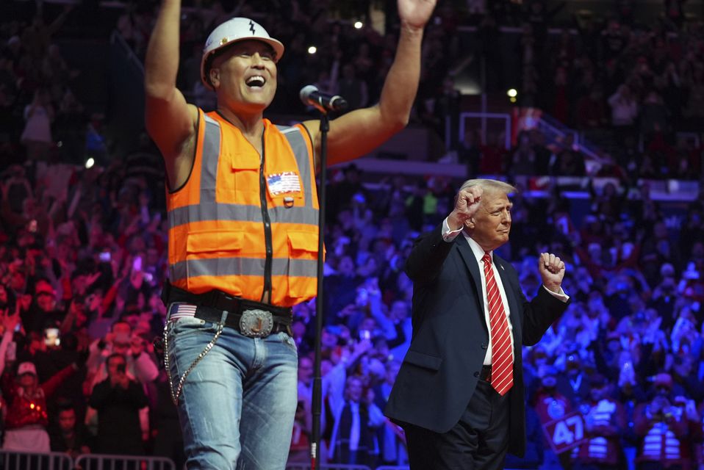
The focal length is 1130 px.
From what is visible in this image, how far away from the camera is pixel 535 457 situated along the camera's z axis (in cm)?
1042

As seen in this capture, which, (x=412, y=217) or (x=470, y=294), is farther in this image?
(x=412, y=217)

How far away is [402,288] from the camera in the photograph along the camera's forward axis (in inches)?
517

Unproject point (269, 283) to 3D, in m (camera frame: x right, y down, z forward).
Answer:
(-0.30, 0.17, 4.04)

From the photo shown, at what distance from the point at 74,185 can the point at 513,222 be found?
5.88 metres

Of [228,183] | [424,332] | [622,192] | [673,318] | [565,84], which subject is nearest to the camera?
[228,183]

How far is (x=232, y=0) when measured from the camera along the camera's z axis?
19969 millimetres

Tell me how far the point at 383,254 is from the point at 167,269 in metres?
9.64

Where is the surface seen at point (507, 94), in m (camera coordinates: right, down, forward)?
(2.87, -2.60, 20.78)

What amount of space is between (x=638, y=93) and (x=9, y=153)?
37.0 ft

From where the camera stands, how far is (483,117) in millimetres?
20125

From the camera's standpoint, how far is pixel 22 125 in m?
16.7

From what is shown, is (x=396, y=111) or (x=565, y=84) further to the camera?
(x=565, y=84)

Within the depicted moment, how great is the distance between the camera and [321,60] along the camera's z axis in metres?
18.6

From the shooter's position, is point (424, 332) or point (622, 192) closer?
point (424, 332)

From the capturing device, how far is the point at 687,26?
23.1 metres

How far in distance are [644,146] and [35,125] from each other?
400 inches

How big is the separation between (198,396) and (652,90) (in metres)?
18.1

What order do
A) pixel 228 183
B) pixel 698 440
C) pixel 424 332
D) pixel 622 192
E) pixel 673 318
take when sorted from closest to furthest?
1. pixel 228 183
2. pixel 424 332
3. pixel 698 440
4. pixel 673 318
5. pixel 622 192

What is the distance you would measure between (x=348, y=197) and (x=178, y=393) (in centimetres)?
1144

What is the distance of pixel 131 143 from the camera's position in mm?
17609

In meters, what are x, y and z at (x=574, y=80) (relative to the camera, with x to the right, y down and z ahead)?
(4.10, -2.85, 20.77)

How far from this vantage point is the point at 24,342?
10539 millimetres
